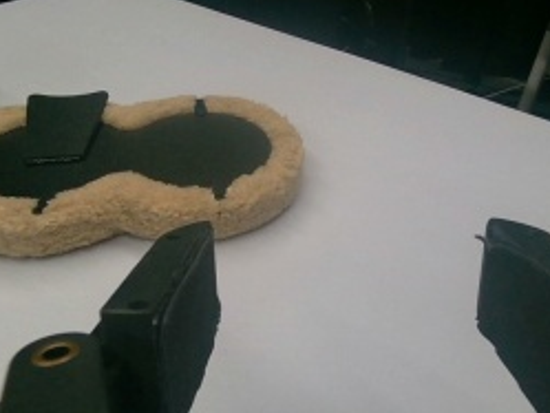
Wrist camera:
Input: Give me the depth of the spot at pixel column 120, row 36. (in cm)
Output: The camera is 49.6 centimeters from the spot at pixel column 120, row 36.
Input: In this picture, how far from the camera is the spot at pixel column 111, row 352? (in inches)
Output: Its depth is about 2.7 inches.
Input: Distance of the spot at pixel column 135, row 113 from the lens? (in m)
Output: It's roughly 0.322 meters from the lens.
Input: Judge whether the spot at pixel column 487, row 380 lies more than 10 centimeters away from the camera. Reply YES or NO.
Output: YES
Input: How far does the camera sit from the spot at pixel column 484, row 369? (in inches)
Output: 8.2 inches.
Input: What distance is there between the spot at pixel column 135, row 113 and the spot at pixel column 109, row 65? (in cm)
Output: Estimated: 15.0 centimeters.
